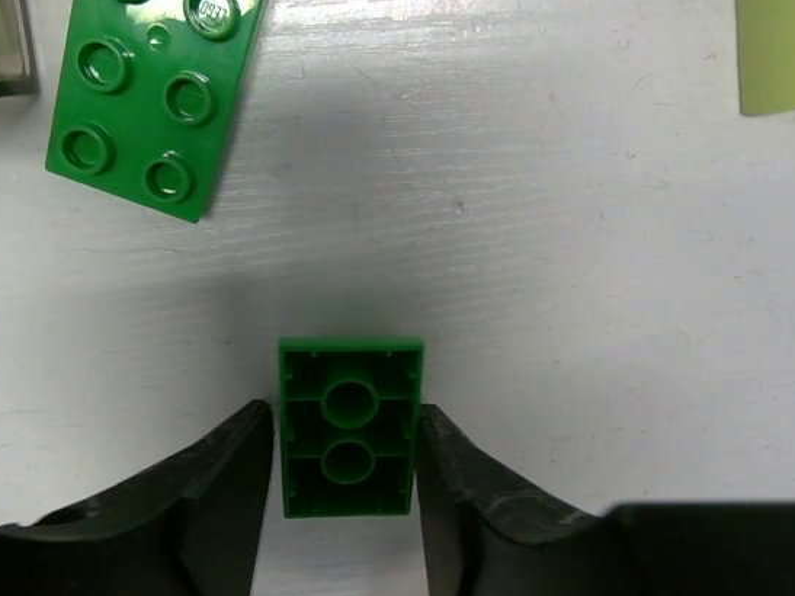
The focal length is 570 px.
| the dark green lego located at (156, 66) distance along gripper axis | 2.8 cm |
| the dark green lego located at (156, 66) left/right of gripper | Left |
| fingertips to the green brick located at (349, 390) | 1.7 cm |
